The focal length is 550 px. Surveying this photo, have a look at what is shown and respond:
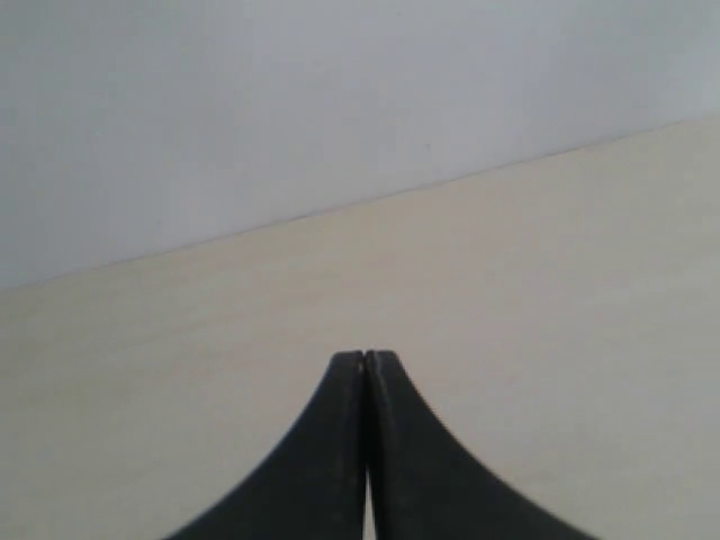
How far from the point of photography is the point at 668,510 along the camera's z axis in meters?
0.313

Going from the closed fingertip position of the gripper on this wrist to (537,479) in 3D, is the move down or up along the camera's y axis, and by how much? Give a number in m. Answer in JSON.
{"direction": "down", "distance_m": 0.109}

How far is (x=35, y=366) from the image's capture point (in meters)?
0.469

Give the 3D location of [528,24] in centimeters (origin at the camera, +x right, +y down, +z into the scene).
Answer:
(13.1, -16.9, 42.8)

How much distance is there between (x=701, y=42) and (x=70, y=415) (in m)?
0.590

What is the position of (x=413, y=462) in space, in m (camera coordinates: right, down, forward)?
(0.007, 0.029, 0.075)

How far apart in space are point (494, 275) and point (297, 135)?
20.0 cm

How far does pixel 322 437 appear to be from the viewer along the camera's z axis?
82mm

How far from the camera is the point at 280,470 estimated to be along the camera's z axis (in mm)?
73

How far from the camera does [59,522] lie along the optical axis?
368mm

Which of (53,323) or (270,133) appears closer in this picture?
(270,133)

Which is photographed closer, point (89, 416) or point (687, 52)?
point (89, 416)

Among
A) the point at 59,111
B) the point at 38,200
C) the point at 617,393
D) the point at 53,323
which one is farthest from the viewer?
the point at 53,323

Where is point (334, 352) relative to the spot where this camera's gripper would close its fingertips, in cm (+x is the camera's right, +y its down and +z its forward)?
(-2.0, 5.1, 30.6)

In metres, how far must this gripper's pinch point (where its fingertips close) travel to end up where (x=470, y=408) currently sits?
0.277

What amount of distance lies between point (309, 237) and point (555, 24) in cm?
27.3

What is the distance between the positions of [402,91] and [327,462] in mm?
411

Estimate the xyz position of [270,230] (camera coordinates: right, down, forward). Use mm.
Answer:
(-85, -15, 540)

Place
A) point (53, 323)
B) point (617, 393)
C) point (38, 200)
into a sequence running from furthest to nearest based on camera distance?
point (53, 323) → point (38, 200) → point (617, 393)

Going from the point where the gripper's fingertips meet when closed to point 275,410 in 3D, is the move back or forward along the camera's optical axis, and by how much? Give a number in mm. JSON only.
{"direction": "forward", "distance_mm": 281}

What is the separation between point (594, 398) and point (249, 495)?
34.9cm

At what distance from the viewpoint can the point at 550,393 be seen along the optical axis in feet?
1.223

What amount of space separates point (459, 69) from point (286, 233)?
218 millimetres

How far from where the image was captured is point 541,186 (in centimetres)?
51.7

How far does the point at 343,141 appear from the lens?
47.6 centimetres

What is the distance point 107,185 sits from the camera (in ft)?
1.526

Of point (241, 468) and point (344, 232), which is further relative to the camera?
point (344, 232)
